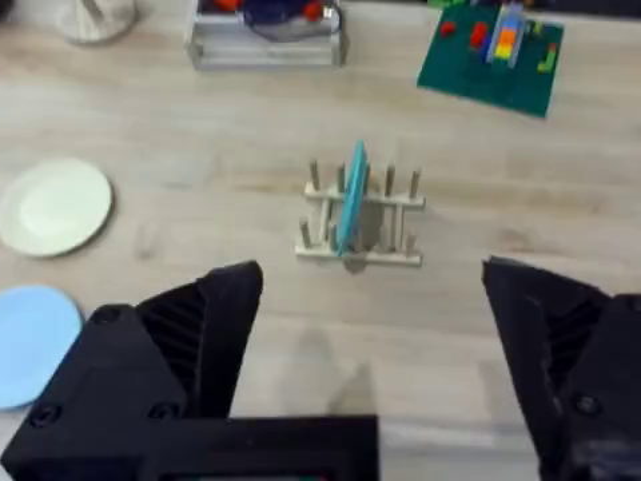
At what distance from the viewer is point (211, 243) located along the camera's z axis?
0.522 metres

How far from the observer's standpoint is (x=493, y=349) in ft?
1.493

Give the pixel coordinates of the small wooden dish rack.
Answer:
[361,219]

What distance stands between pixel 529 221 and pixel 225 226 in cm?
32.5

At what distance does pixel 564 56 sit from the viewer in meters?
0.599

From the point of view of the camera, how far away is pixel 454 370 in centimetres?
45.0

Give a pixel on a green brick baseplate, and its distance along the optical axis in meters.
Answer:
(492, 60), 0.520 meters

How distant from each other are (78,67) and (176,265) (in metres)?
0.312

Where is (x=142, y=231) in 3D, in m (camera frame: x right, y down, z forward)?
(-0.185, -0.009, 0.534)

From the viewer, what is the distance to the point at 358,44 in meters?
0.628

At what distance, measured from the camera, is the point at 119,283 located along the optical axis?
0.511 metres

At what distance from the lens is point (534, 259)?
487 mm

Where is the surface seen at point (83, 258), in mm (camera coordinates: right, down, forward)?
(-240, 18, 525)

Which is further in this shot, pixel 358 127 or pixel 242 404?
pixel 358 127

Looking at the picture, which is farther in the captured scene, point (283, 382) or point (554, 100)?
point (554, 100)

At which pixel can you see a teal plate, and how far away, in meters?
(354,194), 0.411 meters

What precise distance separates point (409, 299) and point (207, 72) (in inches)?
14.89

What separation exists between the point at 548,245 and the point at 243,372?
332 mm

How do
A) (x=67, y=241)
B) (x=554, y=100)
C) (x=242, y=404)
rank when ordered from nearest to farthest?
(x=242, y=404), (x=67, y=241), (x=554, y=100)

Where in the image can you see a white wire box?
(263, 32)

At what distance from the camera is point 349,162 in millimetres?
552
